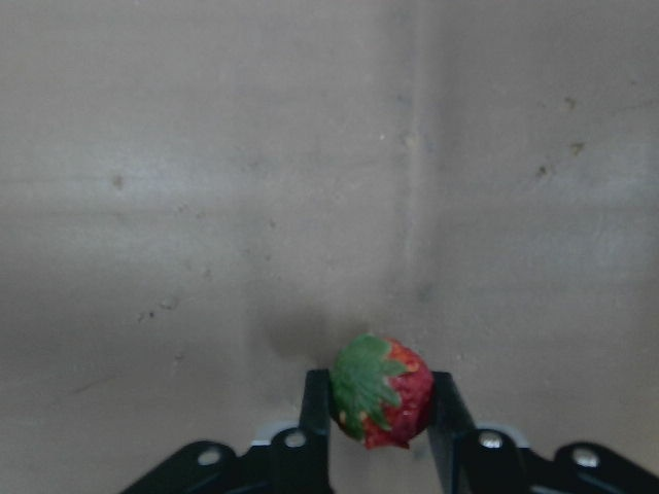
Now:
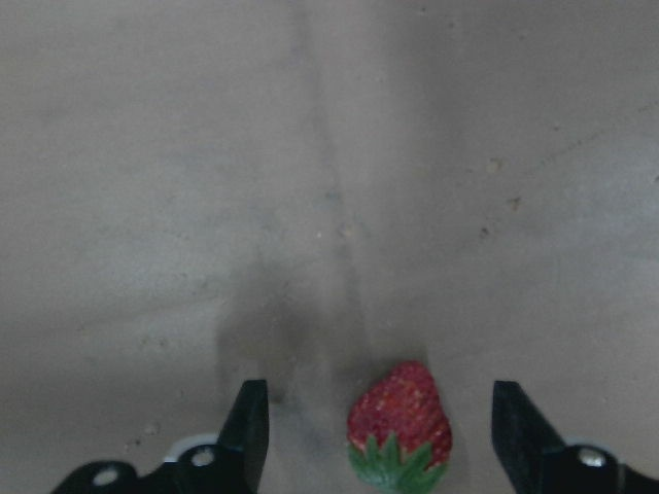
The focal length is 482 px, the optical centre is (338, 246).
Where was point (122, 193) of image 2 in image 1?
[191, 47]
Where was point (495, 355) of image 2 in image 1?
[523, 297]
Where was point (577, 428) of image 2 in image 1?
[582, 386]
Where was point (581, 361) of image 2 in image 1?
[601, 321]
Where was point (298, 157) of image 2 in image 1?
[378, 51]
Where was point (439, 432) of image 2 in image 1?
moved
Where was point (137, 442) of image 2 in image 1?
[151, 313]
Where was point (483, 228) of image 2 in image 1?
[541, 167]
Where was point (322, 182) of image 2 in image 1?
[397, 83]
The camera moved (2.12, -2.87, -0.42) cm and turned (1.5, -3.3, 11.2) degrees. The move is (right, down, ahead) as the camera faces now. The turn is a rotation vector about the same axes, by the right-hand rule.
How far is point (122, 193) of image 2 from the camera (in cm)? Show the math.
In image 1: (191, 47)
Lens distortion: small
Corrected for the turn = (191, 47) rotated by (-1.5, 3.3, -11.2) degrees = (189, 94)
Disparity in y = 94 − 193 = -99 px
Pixels from centre = 94 − 246 = -152 px
Depth = (focal length × move down − pixels from centre × move ahead) ÷ disparity = (482 × (-2.87) − (-152) × (-0.42)) ÷ (-99) = (-1383.34 − 63.84) ÷ (-99) = -1447.18 ÷ (-99) = 14.6 cm
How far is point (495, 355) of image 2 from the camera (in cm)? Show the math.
In image 1: (523, 297)
Lens distortion: small
Corrected for the turn = (523, 297) rotated by (-1.5, 3.3, -11.2) degrees = (564, 270)
Disparity in y = 270 − 355 = -85 px
Pixels from centre = 270 − 246 = 24 px
Depth = (focal length × move down − pixels from centre × move ahead) ÷ disparity = (482 × (-2.87) − 24 × (-0.42)) ÷ (-85) = (-1383.34 − (-10.08)) ÷ (-85) = -1373.26 ÷ (-85) = 16.2 cm
